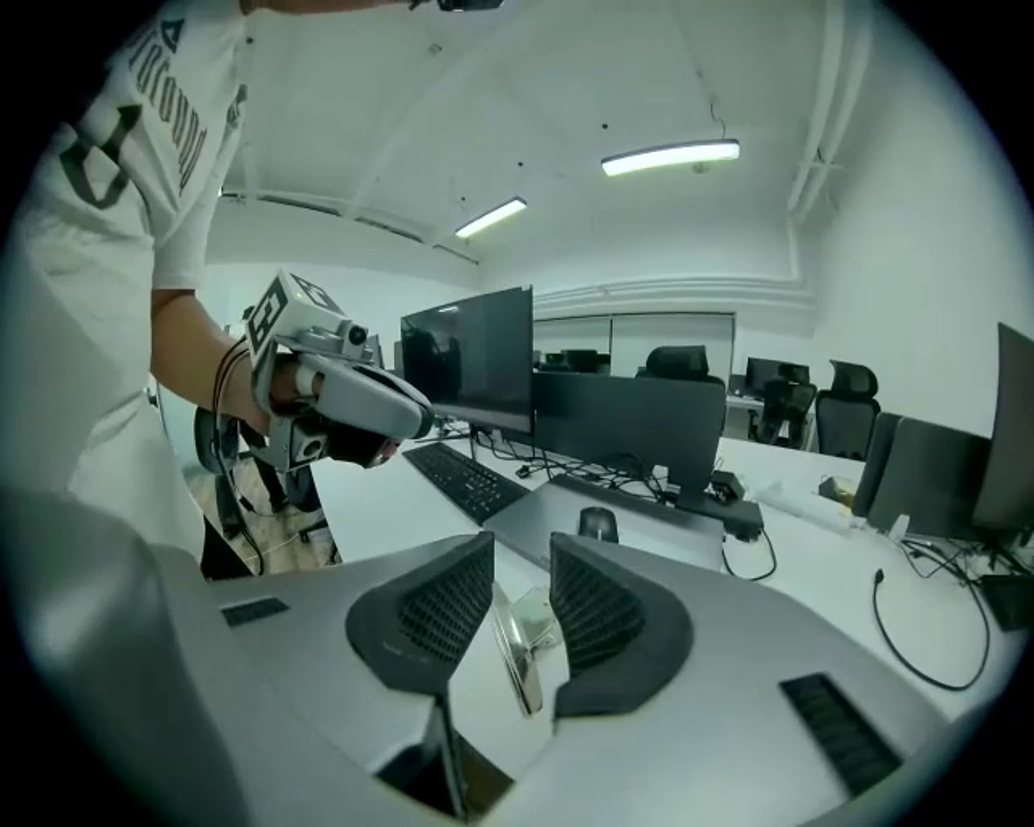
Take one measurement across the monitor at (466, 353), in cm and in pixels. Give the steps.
Real size ≈ 35.7 cm
Opposite edges: (466, 299), (466, 420)
Size in the image = 420 - 299 = 121 px
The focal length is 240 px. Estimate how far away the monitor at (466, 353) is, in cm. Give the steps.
Distance = focal length × real size / size in the image = 240 × 35.7 / 121 = 70.8 cm
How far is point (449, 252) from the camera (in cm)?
413.6
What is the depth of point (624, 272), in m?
2.91
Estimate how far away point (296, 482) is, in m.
0.93
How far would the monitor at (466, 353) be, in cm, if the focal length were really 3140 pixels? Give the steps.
Distance = focal length × real size / size in the image = 3140 × 35.7 / 121 = 926.4 cm
